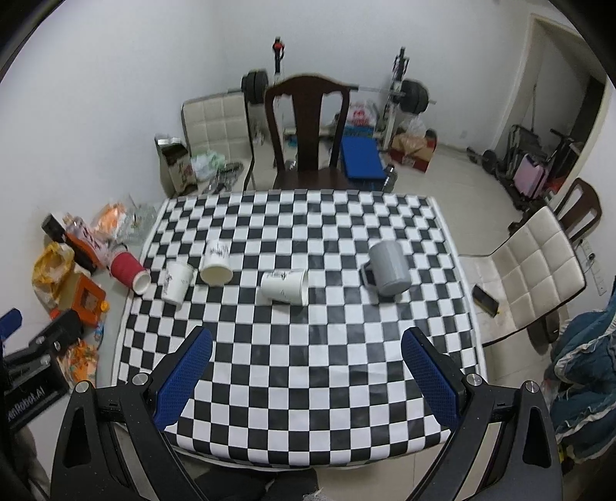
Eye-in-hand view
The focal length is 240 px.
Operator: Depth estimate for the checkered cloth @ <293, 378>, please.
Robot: Around 412 millimetres
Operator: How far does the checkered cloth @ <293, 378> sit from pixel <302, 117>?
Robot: Around 1109 millimetres
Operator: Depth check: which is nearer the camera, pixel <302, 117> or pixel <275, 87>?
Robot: Pixel <275, 87>
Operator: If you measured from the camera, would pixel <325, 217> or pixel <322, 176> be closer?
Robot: Pixel <325, 217>
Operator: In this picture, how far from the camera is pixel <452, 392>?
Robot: Around 62 millimetres
